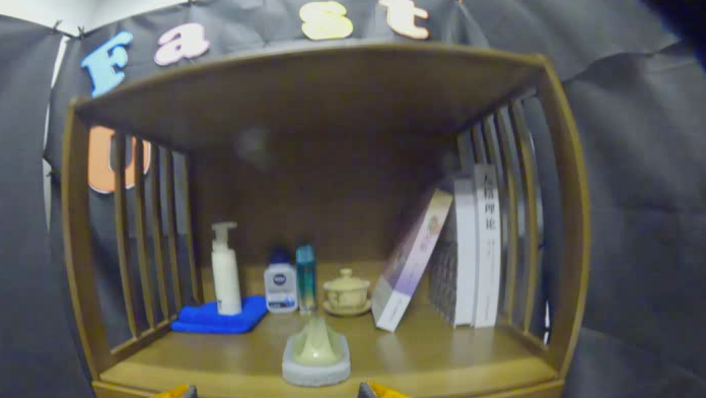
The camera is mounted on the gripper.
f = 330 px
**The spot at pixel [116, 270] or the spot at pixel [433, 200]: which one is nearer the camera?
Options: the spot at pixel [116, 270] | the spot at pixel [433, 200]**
the spot at pixel [433, 200]

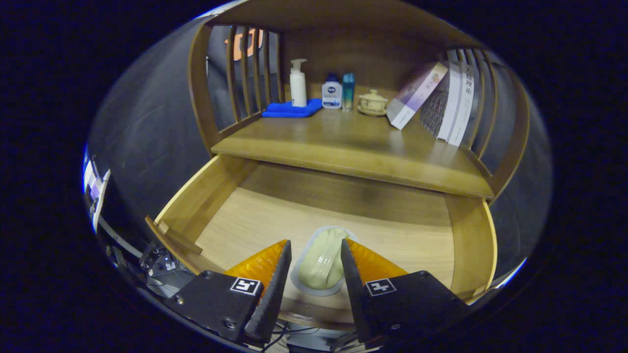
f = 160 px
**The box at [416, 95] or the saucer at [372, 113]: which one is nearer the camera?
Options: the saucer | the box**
the box

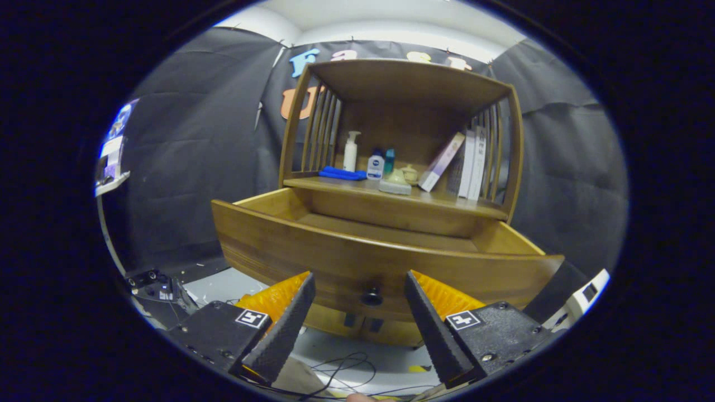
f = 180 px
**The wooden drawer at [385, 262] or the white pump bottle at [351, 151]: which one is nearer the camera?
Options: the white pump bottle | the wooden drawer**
the wooden drawer

